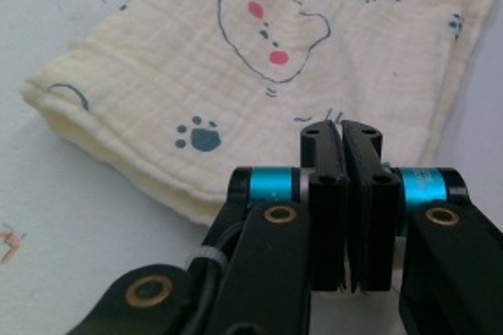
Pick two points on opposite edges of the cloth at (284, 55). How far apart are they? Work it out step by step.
Real span ~ 20.7 cm
Opposite edges: (47, 120), (490, 0)
Apparent span = sqrt((490 - 47)**2 + (120 - 0)**2) = 459 px
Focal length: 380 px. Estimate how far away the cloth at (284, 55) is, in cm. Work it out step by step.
Distance from the camera = focal length * real span / apparent span = 380 * 20.7 / 459 = 17.1 cm
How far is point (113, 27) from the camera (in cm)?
15.0
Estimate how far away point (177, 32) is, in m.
0.159
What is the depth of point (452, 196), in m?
0.080
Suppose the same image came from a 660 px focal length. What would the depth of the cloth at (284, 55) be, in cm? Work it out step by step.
Distance from the camera = focal length * real span / apparent span = 660 * 20.7 / 459 = 29.8 cm
